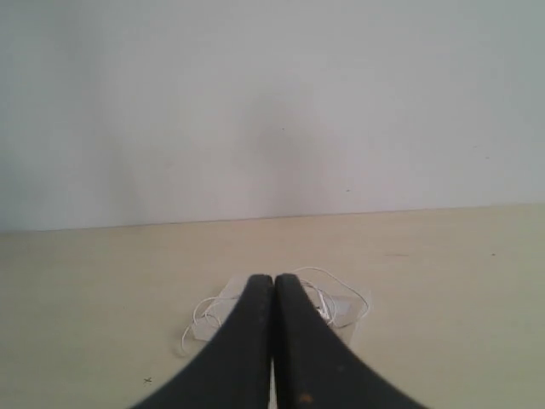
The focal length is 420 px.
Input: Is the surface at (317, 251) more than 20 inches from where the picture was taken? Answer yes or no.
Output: Yes.
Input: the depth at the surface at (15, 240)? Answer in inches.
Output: 36.9 inches.
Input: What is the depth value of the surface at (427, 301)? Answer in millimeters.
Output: 484 millimeters.
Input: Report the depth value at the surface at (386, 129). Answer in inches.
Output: 25.5 inches.
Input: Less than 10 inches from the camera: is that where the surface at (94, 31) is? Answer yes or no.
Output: No.
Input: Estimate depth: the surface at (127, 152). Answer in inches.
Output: 32.1 inches.
